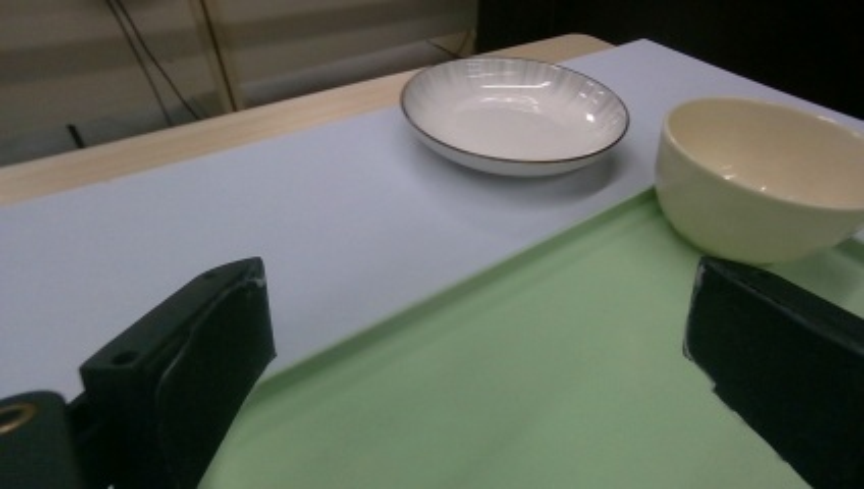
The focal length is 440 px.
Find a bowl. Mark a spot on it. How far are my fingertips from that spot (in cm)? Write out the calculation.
Where the fingertips would meet: pixel (469, 274), depth: about 11.4 cm
Bowl: pixel (514, 117), depth: about 38.7 cm
Forward = object depth - fingertip depth = 38.7 - 11.4 = 27.3 cm
Right of the fingertips: about 6.2 cm
Down from the fingertips: about -11.9 cm
Distance = sqrt(forward^2 + right^2 + down^2) = sqrt(27.3^2 + 6.2^2 + (-11.9)^2) = 30.4 cm
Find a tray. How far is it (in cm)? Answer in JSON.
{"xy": [522, 384], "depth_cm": 20.7}
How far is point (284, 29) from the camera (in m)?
1.360
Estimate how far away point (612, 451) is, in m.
0.186
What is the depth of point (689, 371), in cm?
21.4
